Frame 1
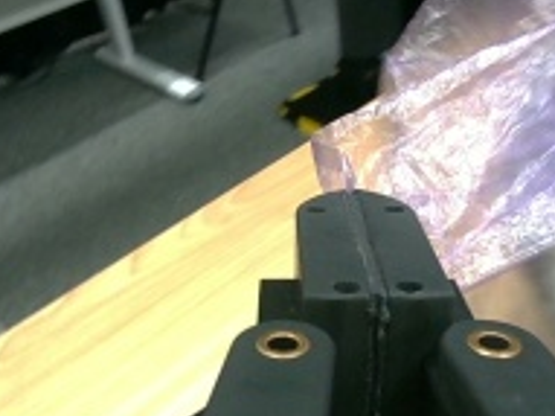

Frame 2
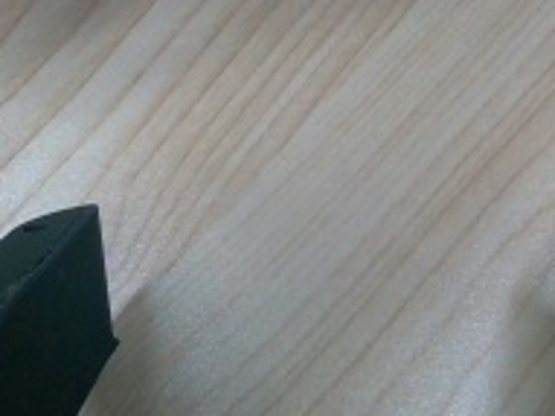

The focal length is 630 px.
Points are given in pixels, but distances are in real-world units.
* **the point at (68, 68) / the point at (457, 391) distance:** 0.1 m
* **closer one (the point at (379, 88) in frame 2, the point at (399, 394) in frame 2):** the point at (399, 394) in frame 2
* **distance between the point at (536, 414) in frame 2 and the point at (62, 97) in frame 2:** 0.1 m
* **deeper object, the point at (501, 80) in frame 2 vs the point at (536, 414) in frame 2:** the point at (501, 80) in frame 2
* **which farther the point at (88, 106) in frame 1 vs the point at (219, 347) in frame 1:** the point at (88, 106) in frame 1
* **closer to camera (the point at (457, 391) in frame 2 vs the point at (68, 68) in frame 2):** the point at (457, 391) in frame 2
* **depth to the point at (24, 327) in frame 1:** 0.4 m
